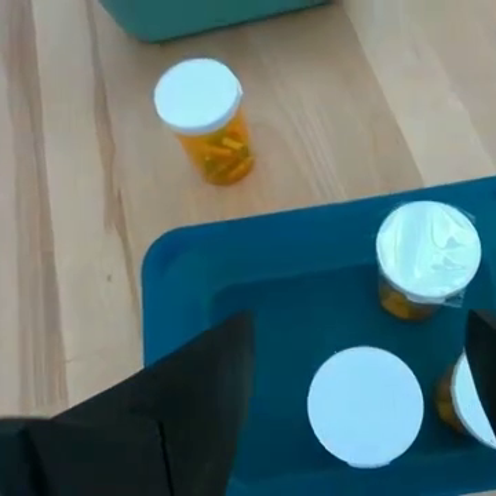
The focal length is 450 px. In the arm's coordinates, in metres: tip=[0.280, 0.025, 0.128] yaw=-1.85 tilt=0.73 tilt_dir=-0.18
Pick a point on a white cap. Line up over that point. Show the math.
White cap: at (364, 393)
Where the gripper would land: (359, 362)
Gap right in the picture ≈ 0.001 m
Gap up in the picture ≈ -0.012 m
Picture right, in the arm's axes = (cos(yaw), sin(yaw)) = (cos(-1.85), sin(-1.85)) = (-0.276, -0.961)
Picture up, in the arm's axes = (-sin(yaw), cos(yaw)) = (0.961, -0.276)
Move = gap right × picture right + gap up × picture up = 0.001 × (-0.276, -0.961) + (-0.012) × (0.961, -0.276) = (-0.012, 0.002) m
New position = tip + move = (0.280, 0.025) + (-0.012, 0.002) = (0.268, 0.027) m
Length of the move = √((-0.012)² + 0.002²) = 0.012 m
Lined up to begin with (within 0.02 m)? 0.012 < 0.02, so yes
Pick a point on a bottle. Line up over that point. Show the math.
Bottle: at (199, 94)
Where the gripper would land: (359, 362)
Gap right in the picture ≈ -0.078 m
Gap up in the picture ≈ 0.136 m
Picture right, in the arm's axes = (cos(yaw), sin(yaw)) = (cos(-1.85), sin(-1.85)) = (-0.276, -0.961)
Picture up, in the arm's axes = (-sin(yaw), cos(yaw)) = (0.961, -0.276)
Move = gap right × picture right + gap up × picture up = -0.078 × (-0.276, -0.961) + 0.136 × (0.961, -0.276) = (0.152, 0.037) m
New position = tip + move = (0.280, 0.025) + (0.152, 0.037) = (0.432, 0.062) m
Length of the move = √(0.152² + 0.037²) = 0.156 m
Lined up to begin with (within 0.02 m)? 0.156 ≥ 0.02, so no
